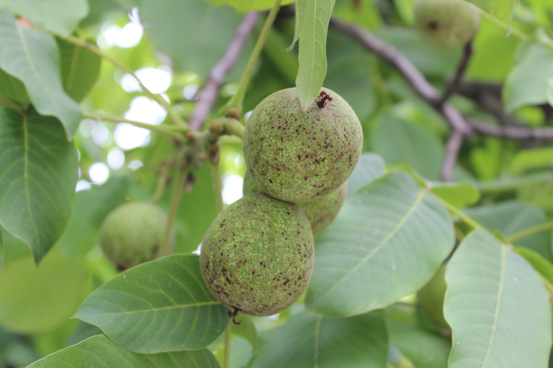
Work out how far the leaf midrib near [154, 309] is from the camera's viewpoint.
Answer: Depth: 0.242 metres.
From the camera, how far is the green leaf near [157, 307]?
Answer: About 0.243 metres.
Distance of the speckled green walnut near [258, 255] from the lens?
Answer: 0.219 metres.
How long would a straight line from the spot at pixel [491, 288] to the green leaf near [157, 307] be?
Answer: Best guess: 0.147 metres.
